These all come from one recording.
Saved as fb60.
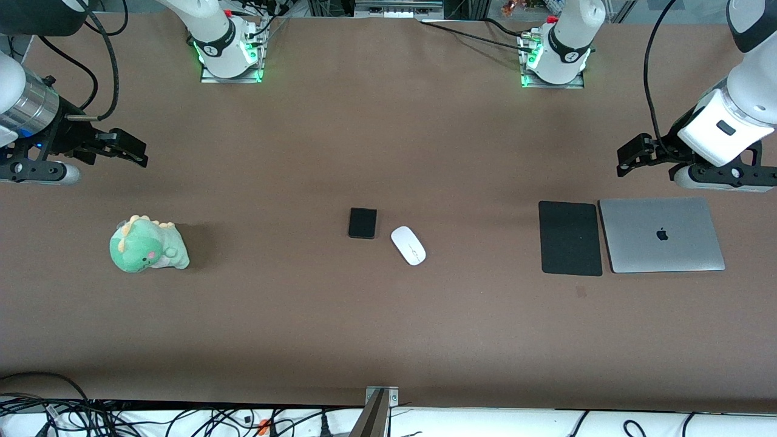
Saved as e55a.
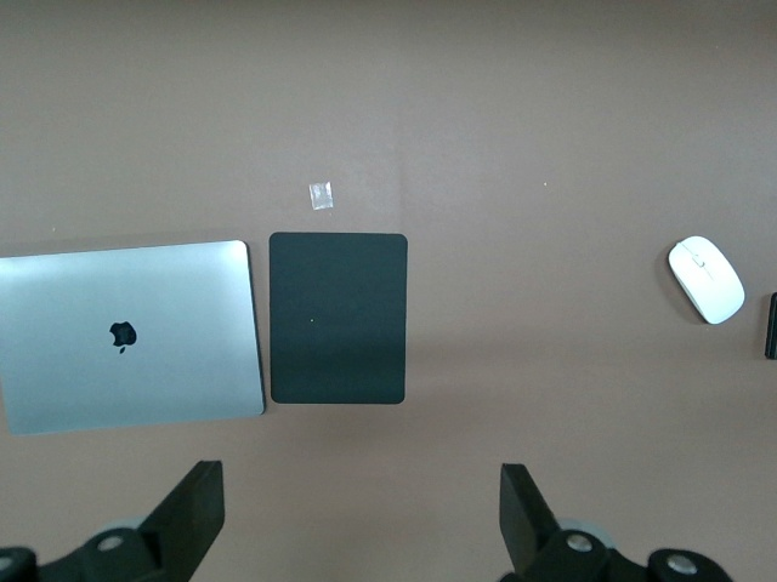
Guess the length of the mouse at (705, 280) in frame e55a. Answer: I'd guess 114 mm.
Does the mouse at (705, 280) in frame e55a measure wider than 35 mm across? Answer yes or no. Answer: Yes
